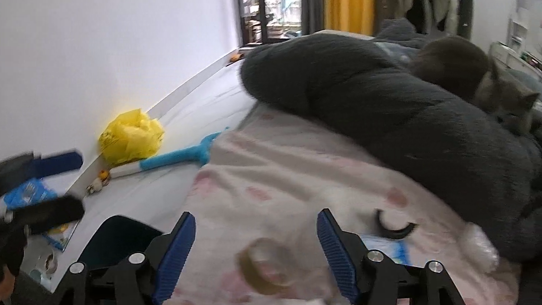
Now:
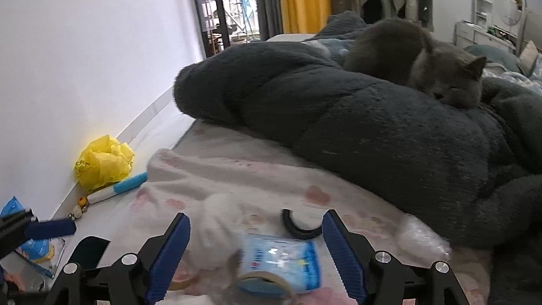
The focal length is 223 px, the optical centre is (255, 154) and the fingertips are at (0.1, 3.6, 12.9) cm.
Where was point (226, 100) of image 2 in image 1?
[307, 88]
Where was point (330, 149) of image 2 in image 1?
[413, 154]
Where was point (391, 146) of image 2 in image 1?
[467, 159]
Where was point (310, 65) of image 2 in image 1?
[391, 68]
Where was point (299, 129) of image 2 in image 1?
[383, 130]
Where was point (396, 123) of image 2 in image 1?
[472, 139]
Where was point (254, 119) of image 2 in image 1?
[334, 113]
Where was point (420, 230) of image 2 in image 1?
[482, 237]
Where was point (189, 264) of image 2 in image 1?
[287, 264]
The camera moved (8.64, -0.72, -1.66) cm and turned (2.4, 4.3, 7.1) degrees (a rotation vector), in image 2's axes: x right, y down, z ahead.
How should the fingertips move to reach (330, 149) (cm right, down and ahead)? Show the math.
In image 1: (413, 154)
Lens distortion: too large to triangulate
Estimated depth ≈ 25.8 cm
Right of the camera ≈ 9.0 cm
Down from the camera ≈ -0.6 cm
From the fingertips = (right, down, depth) - fingertips = (9.0, -0.6, 25.8) - (0.1, 3.6, 12.9) = (8.9, -4.2, 12.9) cm
Would closing now pinch that exact spot? no
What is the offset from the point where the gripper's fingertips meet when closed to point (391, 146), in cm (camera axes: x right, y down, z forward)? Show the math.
In image 1: (467, 159)
Lens distortion: too large to triangulate
Estimated depth ≈ 20.1 cm
Right of the camera ≈ 14.1 cm
Down from the camera ≈ -0.8 cm
From the fingertips = (right, down, depth) - fingertips = (14.1, -0.8, 20.1) - (0.1, 3.6, 12.9) = (14.0, -4.4, 7.2) cm
Would closing now pinch that exact spot? no
